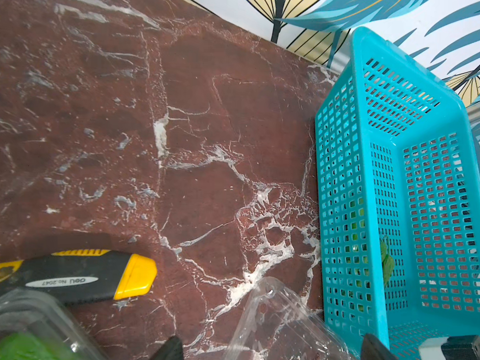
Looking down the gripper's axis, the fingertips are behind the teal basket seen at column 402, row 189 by 329 millimetres.
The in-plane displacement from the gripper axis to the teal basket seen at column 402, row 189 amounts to 234 millimetres to the right and 72 millimetres down.
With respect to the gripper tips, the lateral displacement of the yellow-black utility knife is 132 millimetres to the left.
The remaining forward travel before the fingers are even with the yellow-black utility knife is 67 millimetres.
